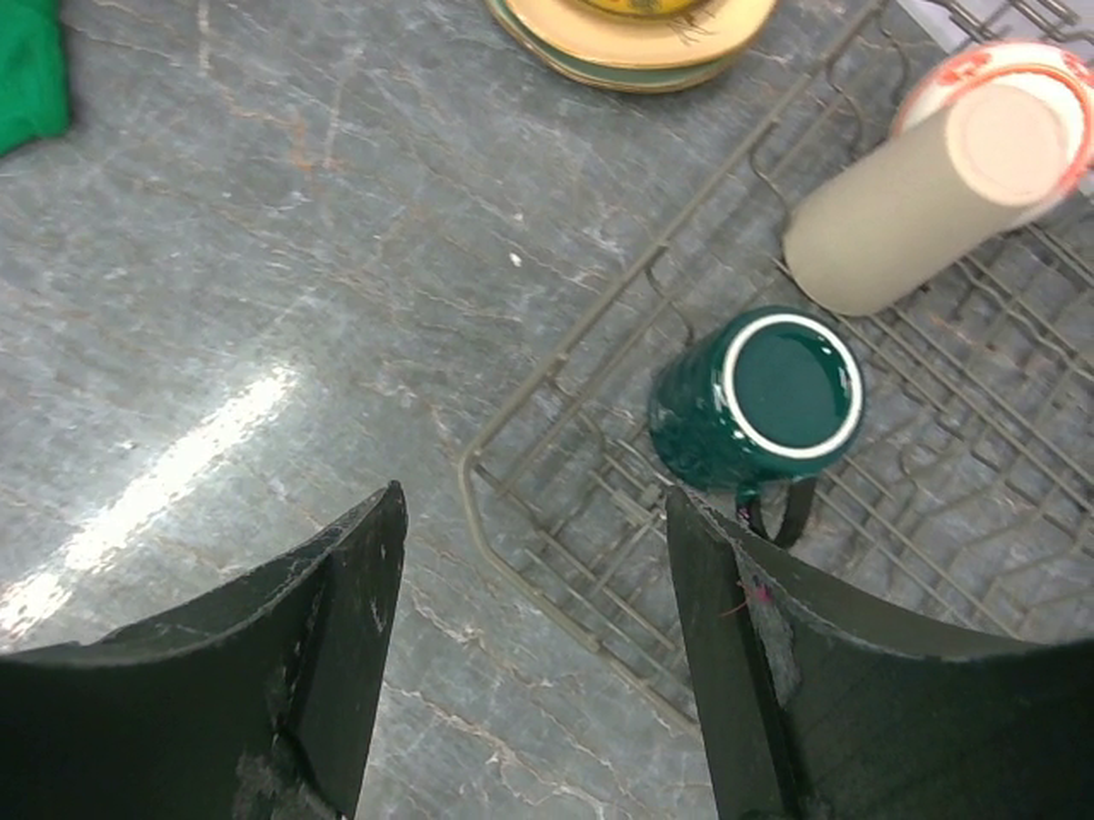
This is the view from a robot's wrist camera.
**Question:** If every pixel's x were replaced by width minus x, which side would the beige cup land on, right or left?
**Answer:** Left.

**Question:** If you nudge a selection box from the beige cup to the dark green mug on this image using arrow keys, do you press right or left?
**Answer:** Left.

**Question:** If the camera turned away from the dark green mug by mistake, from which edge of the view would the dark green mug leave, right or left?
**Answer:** Right.

